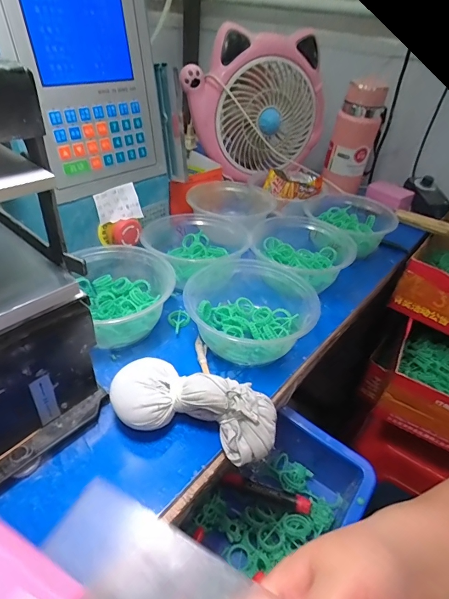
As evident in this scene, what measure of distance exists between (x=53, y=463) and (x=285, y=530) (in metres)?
0.239

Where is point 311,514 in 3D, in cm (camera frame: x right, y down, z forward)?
(9.0, 22.3, 38.2)

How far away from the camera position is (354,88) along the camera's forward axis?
2.070ft

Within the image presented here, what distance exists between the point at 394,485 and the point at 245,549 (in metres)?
0.398

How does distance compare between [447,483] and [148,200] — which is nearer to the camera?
[447,483]

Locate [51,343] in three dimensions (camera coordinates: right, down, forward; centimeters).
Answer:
(-12.2, 3.1, 25.9)

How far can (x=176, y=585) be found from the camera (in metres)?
0.190

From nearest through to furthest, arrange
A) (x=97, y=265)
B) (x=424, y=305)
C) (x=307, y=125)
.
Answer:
(x=97, y=265) < (x=424, y=305) < (x=307, y=125)

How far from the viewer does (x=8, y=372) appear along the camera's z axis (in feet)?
0.792

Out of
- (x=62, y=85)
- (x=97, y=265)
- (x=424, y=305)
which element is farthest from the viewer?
(x=424, y=305)

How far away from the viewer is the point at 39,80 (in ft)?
1.103

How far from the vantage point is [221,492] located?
0.401m

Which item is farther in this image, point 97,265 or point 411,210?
point 411,210

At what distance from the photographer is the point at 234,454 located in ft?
0.965

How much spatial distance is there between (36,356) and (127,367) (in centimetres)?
8.5

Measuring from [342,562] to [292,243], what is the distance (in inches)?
16.85

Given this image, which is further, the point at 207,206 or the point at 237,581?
the point at 207,206

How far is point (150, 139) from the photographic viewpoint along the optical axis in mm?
447

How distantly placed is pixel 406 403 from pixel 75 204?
505mm

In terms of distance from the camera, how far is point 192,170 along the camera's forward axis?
67.5cm

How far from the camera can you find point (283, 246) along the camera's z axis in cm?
50.2

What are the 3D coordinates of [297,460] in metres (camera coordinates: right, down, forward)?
(0.087, 0.192, 0.436)

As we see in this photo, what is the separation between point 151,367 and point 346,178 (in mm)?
562
